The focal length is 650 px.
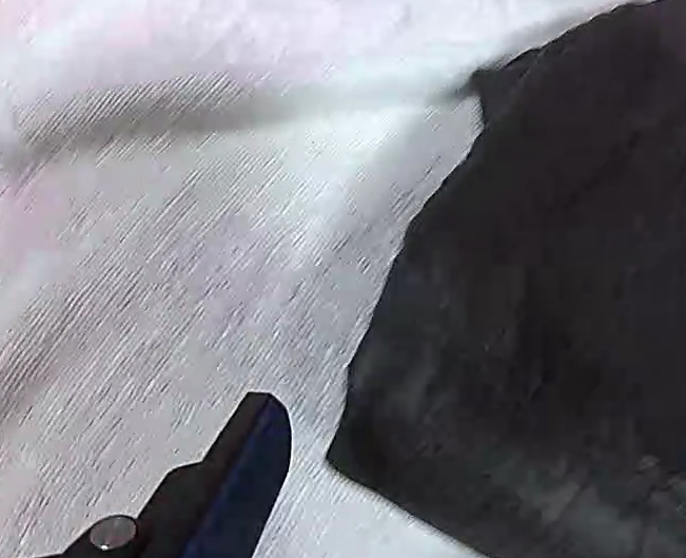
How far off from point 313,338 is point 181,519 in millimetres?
123

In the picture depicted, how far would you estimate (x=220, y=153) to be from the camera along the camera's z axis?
22.2 centimetres

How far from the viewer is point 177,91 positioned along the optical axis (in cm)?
22.8

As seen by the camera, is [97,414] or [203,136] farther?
[203,136]

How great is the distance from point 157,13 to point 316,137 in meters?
0.090

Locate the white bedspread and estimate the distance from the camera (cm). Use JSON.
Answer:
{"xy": [18, 160], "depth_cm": 20.1}

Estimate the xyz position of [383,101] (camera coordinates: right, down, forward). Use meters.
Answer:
(0.015, -0.070, 0.252)

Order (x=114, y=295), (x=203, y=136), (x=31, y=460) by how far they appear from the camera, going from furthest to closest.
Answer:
1. (x=203, y=136)
2. (x=114, y=295)
3. (x=31, y=460)

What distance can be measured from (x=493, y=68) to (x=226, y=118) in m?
0.120

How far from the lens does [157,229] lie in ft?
0.672

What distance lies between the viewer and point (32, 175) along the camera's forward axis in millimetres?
201

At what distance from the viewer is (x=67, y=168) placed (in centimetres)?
20.5

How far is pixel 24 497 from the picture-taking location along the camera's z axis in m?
0.161

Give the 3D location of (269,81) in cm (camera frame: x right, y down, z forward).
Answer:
(-3.0, -7.4, 24.0)

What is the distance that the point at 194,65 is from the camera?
235 mm

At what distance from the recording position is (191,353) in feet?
0.627

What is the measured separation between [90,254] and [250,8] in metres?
0.128

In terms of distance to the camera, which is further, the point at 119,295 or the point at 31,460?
the point at 119,295
